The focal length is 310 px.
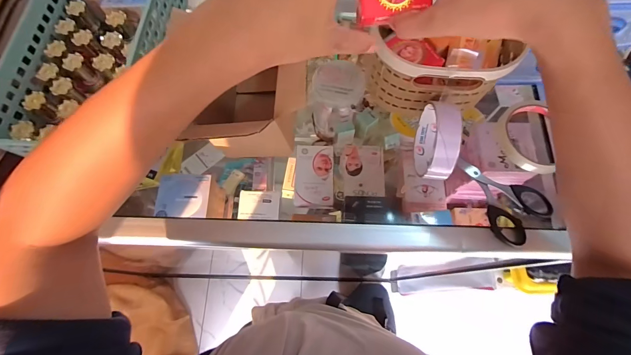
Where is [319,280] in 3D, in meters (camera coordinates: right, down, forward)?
(0.018, 0.432, 1.324)

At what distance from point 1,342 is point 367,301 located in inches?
28.81

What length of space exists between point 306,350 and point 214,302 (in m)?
1.161

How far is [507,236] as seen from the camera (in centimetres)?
35.4

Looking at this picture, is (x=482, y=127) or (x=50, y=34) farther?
(x=482, y=127)

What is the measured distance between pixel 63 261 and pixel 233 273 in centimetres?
118.4

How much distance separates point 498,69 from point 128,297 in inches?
47.12

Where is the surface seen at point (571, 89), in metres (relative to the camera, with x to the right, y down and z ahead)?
(0.168, -0.058, 0.206)

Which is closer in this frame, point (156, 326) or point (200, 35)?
point (200, 35)

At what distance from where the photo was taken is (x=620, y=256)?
0.242 meters

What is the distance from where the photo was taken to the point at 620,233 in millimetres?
232

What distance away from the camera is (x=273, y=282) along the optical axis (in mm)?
1328

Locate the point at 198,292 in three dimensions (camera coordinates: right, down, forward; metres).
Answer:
(-0.488, 0.483, 1.316)

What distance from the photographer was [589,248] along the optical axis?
26.4cm

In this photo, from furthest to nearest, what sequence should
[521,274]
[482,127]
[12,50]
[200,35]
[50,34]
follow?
1. [521,274]
2. [482,127]
3. [50,34]
4. [12,50]
5. [200,35]

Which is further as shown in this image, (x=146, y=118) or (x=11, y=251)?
(x=11, y=251)

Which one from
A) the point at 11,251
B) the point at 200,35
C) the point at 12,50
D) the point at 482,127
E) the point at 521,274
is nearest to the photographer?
the point at 200,35

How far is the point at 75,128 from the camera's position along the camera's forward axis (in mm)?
204

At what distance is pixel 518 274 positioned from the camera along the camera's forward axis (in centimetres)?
49.5

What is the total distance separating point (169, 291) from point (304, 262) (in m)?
0.569

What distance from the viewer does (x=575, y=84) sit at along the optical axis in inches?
7.97

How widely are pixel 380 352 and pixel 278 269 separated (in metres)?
1.095

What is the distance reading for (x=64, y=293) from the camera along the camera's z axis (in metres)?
0.216
